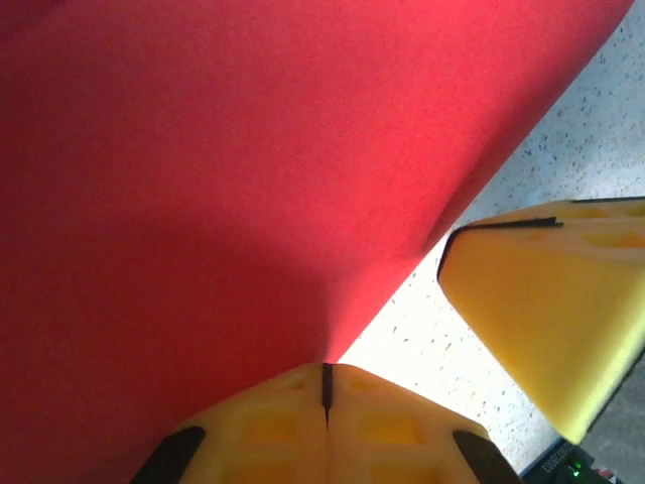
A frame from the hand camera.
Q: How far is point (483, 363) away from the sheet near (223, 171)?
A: ~15.3 cm
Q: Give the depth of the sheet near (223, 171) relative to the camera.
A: ~7.5 cm
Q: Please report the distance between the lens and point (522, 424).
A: ~23.9 cm
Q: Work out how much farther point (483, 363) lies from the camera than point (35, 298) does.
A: ~11.4 cm
